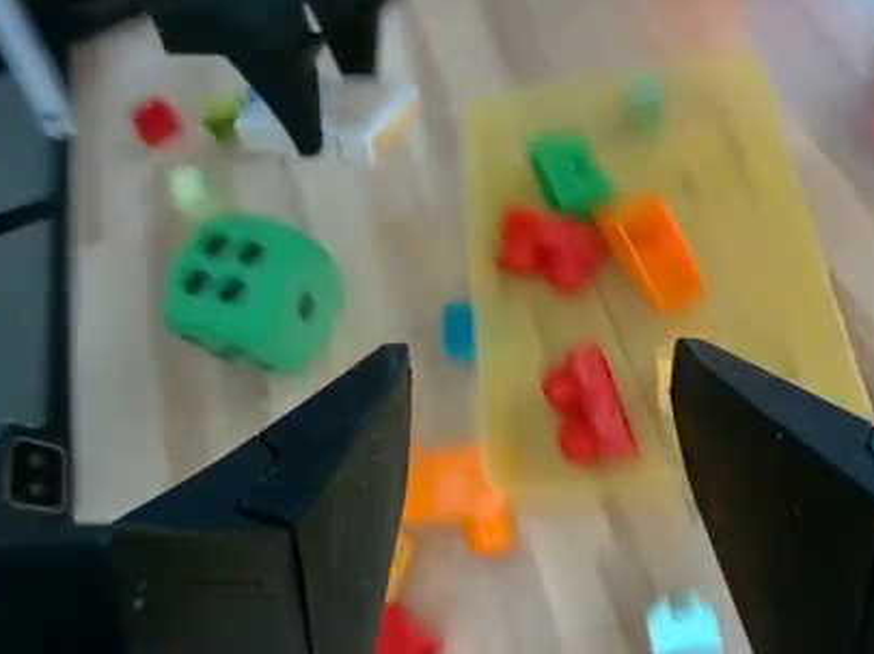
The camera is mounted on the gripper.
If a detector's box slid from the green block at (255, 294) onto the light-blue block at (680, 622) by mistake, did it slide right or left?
right
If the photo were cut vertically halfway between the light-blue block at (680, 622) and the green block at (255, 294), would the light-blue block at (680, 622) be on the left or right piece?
right
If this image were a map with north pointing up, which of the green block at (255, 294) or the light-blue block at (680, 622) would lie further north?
the green block
